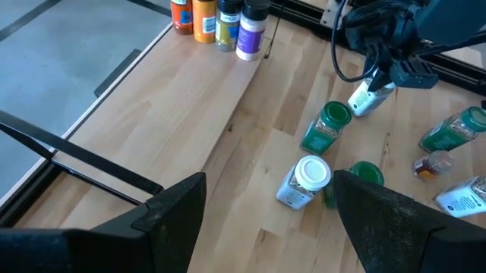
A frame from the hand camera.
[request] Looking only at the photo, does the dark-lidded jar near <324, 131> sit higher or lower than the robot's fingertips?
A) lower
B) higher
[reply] B
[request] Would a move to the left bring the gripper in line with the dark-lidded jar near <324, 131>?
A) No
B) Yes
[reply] A
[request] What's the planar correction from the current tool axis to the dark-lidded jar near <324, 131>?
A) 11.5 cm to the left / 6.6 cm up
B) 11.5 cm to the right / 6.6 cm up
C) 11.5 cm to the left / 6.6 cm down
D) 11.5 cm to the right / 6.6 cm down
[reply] D
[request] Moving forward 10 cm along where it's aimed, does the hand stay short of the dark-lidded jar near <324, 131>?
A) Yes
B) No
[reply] A
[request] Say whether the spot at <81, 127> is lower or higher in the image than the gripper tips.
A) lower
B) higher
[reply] B
